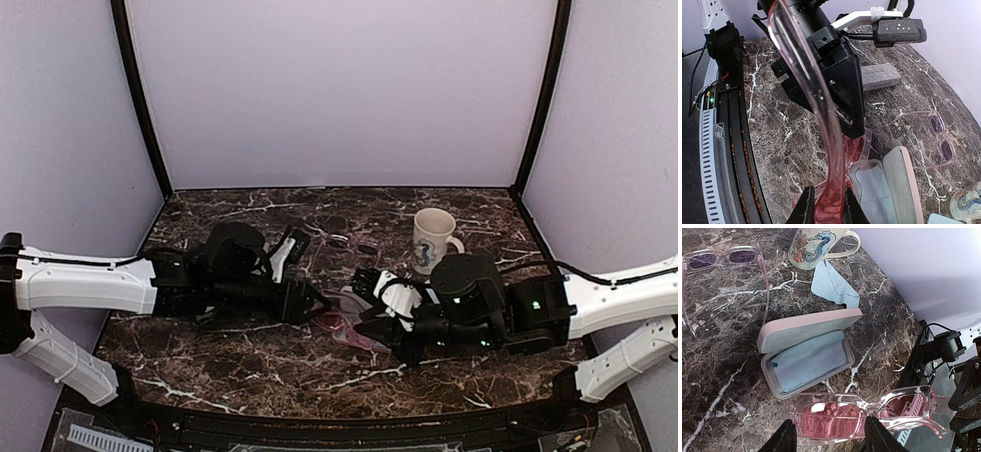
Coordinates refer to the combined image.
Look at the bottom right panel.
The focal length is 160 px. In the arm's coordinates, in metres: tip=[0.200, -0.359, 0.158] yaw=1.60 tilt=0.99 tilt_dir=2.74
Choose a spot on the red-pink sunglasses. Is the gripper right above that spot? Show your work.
Red-pink sunglasses: at (862, 412)
Going straight down, the gripper lands at: (820, 424)
Offset right in the picture ≈ 0.032 m
Offset up in the picture ≈ 0.007 m
Picture right, in the arm's axes = (cos(yaw), sin(yaw)) = (cos(1.60), sin(1.60)) = (-0.029, 1.000)
Picture up, in the arm's axes = (-sin(yaw), cos(yaw)) = (-1.000, -0.029)
Move = offset right · picture right + offset up · picture up = 0.032 · (-0.029, 1.000) + 0.007 · (-1.000, -0.029) = (-0.008, 0.032) m
Target = tip + move = (0.200, -0.359) + (-0.008, 0.032) = (0.192, -0.327) m
Length of the move = √((-0.008)² + 0.032²) = 0.033 m
Lined up (within 0.02 m)? 0.033 ≥ 0.02, so no
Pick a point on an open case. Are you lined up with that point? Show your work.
Open case: at (808, 354)
Going straight down, the gripper lands at: (820, 424)
Offset right in the picture ≈ 0.043 m (as if seen from straight overhead; perspective puts the point's pixel left of the landing spot)
Offset up in the picture ≈ 0.098 m
Picture right, in the arm's axes = (cos(yaw), sin(yaw)) = (cos(1.60), sin(1.60)) = (-0.029, 1.000)
Picture up, in the arm's axes = (-sin(yaw), cos(yaw)) = (-1.000, -0.029)
Move = offset right · picture right + offset up · picture up = 0.043 · (-0.029, 1.000) + 0.098 · (-1.000, -0.029) = (-0.099, 0.040) m
Target = tip + move = (0.200, -0.359) + (-0.099, 0.040) = (0.101, -0.319) m
Length of the move = √((-0.099)² + 0.040²) = 0.107 m
Lined up (within 0.02 m)? 0.107 ≥ 0.02, so no
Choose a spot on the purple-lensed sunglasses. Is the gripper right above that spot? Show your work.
Purple-lensed sunglasses: at (743, 257)
Going straight down, the gripper lands at: (820, 424)
Offset right in the picture ≈ -0.114 m
Offset up in the picture ≈ 0.275 m
Picture right, in the arm's axes = (cos(yaw), sin(yaw)) = (cos(1.60), sin(1.60)) = (-0.029, 1.000)
Picture up, in the arm's axes = (-sin(yaw), cos(yaw)) = (-1.000, -0.029)
Move = offset right · picture right + offset up · picture up = -0.114 · (-0.029, 1.000) + 0.275 · (-1.000, -0.029) = (-0.272, -0.122) m
Target = tip + move = (0.200, -0.359) + (-0.272, -0.122) = (-0.072, -0.481) m
Length of the move = √((-0.272)² + (-0.122)²) = 0.298 m
Lined up (within 0.02 m)? 0.298 ≥ 0.02, so no
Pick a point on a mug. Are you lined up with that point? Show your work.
Mug: at (818, 247)
Going straight down, the gripper lands at: (820, 424)
Offset right in the picture ≈ 0.018 m
Offset up in the picture ≈ 0.290 m
Picture right, in the arm's axes = (cos(yaw), sin(yaw)) = (cos(1.60), sin(1.60)) = (-0.029, 1.000)
Picture up, in the arm's axes = (-sin(yaw), cos(yaw)) = (-1.000, -0.029)
Move = offset right · picture right + offset up · picture up = 0.018 · (-0.029, 1.000) + 0.290 · (-1.000, -0.029) = (-0.291, 0.010) m
Target = tip + move = (0.200, -0.359) + (-0.291, 0.010) = (-0.091, -0.349) m
Length of the move = √((-0.291)² + 0.010²) = 0.291 m
Lined up (within 0.02 m)? 0.291 ≥ 0.02, so no
